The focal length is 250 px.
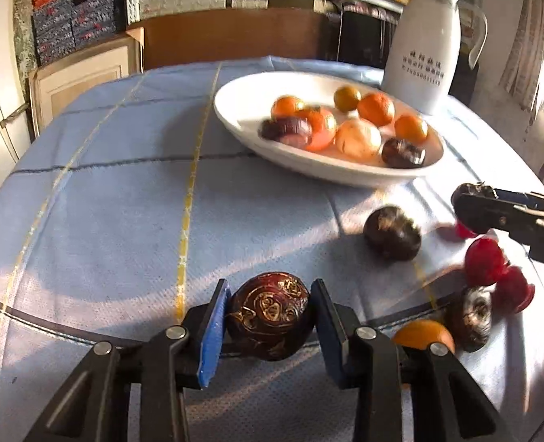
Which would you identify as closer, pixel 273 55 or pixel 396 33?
pixel 396 33

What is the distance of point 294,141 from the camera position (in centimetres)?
17.3

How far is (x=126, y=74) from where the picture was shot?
2.627ft

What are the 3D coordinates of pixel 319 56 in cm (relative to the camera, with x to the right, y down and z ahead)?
(22.6, -77.7, 97.0)

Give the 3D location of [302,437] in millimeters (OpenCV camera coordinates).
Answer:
(15, 103, 84)

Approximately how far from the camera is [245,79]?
283 mm

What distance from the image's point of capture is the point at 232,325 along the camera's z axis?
0.10 metres

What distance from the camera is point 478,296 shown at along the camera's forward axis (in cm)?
11.6

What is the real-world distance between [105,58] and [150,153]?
100.9 centimetres

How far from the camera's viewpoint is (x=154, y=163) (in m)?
0.21

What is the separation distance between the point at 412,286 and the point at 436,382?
107 mm

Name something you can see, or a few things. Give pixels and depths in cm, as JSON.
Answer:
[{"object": "blue checked cloth", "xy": [111, 209], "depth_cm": 17.1}, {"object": "orange", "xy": [422, 335], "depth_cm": 9.4}]

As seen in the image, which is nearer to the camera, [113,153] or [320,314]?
[320,314]

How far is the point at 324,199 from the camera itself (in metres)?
0.19

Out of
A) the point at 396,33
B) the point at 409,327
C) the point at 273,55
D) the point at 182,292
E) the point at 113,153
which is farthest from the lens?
the point at 273,55

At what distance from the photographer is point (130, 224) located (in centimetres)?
16.2

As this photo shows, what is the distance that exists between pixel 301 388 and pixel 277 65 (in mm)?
563
